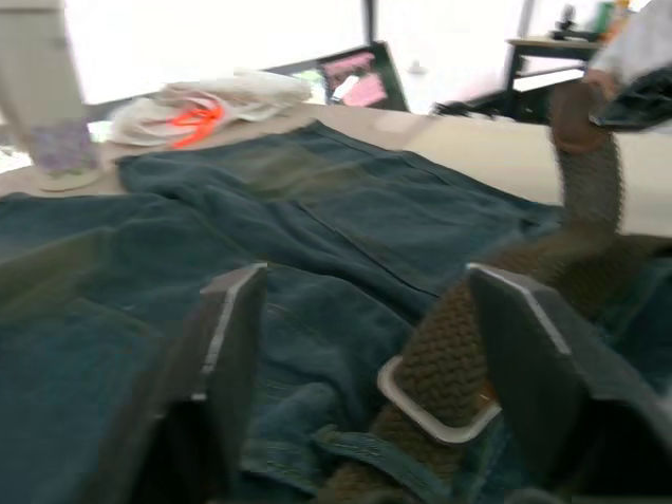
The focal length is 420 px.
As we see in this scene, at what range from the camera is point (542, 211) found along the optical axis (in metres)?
0.338

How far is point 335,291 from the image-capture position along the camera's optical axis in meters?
0.238

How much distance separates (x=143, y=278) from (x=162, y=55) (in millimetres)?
726

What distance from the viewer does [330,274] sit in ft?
0.850

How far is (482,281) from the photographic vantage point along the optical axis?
0.093m

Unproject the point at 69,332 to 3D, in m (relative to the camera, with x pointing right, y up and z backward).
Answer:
(-0.147, -0.044, -0.226)

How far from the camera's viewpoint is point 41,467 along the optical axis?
0.161 meters

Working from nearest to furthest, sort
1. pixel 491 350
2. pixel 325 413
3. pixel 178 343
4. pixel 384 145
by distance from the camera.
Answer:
pixel 178 343 < pixel 491 350 < pixel 325 413 < pixel 384 145

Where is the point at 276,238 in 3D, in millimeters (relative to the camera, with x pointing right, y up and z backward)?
(-42, 9, -294)

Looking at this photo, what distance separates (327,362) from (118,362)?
0.105m

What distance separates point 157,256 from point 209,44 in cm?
79.3

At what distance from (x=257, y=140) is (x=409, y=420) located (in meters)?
0.447

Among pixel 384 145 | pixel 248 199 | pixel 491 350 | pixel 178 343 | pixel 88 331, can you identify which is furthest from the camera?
pixel 384 145

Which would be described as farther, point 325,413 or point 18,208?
point 18,208

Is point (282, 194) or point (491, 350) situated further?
point (282, 194)

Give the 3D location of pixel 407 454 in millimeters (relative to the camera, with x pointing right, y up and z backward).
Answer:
(25, -73, -148)

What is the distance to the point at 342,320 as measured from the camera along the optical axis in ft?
0.724

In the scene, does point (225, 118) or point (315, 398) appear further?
point (225, 118)

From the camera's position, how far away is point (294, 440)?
0.530 feet

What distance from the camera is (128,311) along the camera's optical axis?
0.241 metres

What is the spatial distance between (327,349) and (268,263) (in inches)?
3.33

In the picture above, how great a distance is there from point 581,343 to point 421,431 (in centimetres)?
10.5

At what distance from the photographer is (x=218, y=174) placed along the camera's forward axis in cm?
39.9
